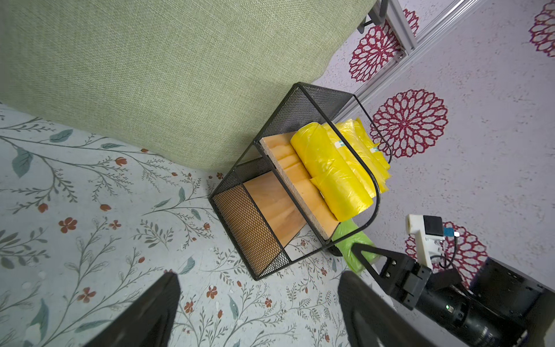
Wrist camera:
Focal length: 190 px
How deep is the yellow roll at <345, 195> relative to the fingertips, in the gripper's pointing direction (cm)? No need to be exact. In the pointing direction, the distance still to close between the jaws and the yellow roll at <345, 195> is 15 cm.
Lateral offset direction of the yellow roll at <345, 195> relative to the TCP: left or right? With the gripper as reference, the yellow roll at <345, 195> sits to the right.
